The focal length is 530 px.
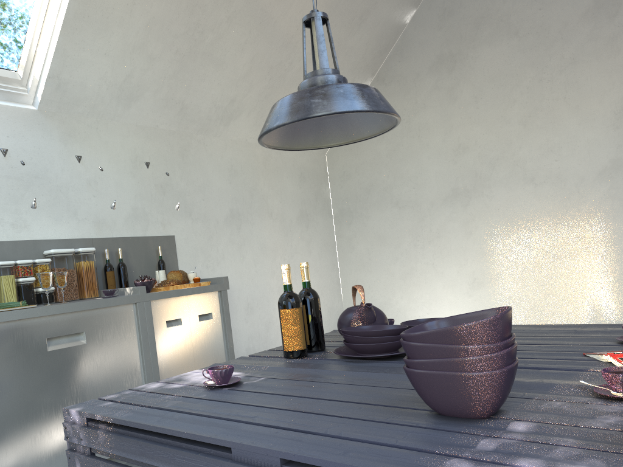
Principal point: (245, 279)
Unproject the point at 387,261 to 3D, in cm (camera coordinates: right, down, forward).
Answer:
(153, -18, 574)

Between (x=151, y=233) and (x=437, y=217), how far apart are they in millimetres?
2896

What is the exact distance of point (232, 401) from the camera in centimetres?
142

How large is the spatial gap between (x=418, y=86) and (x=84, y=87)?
3351mm

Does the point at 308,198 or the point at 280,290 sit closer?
the point at 280,290

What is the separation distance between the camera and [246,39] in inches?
167

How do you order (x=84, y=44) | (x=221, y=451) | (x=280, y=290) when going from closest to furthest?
(x=221, y=451)
(x=84, y=44)
(x=280, y=290)

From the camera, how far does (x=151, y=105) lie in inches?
163

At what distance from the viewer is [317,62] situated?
161cm

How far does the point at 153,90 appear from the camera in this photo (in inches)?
160

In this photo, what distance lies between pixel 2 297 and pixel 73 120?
1395 millimetres

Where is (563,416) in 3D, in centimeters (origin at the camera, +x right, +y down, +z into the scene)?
(60, 26, 101)

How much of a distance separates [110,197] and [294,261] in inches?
87.6

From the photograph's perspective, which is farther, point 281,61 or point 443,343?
point 281,61

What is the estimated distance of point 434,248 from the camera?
5379mm

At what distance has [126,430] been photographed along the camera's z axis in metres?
1.34

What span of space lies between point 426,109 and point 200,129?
2323 mm

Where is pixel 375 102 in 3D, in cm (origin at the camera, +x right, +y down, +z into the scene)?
(36, -48, 145)

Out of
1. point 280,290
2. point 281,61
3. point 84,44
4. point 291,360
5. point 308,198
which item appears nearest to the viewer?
point 291,360

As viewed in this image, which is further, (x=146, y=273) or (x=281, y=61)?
(x=281, y=61)

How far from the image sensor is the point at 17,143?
3483 millimetres

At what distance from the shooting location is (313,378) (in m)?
1.59

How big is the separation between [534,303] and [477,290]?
0.50 metres
